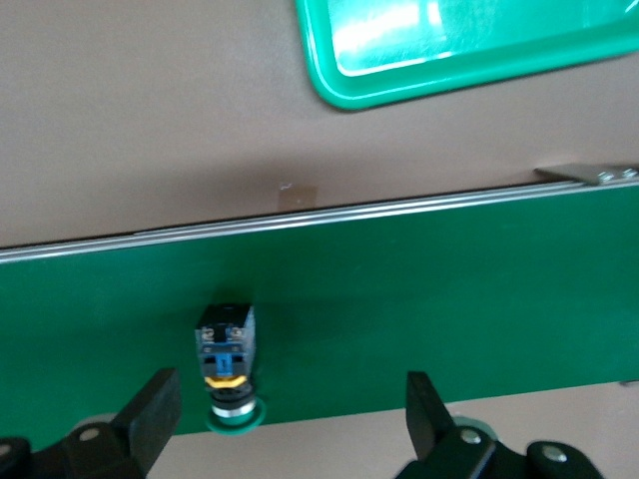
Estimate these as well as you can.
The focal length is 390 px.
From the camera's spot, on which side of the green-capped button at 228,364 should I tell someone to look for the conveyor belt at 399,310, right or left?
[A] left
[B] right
[B]
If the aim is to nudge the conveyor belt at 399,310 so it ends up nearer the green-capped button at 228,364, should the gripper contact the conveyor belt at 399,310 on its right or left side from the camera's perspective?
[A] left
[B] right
[B]
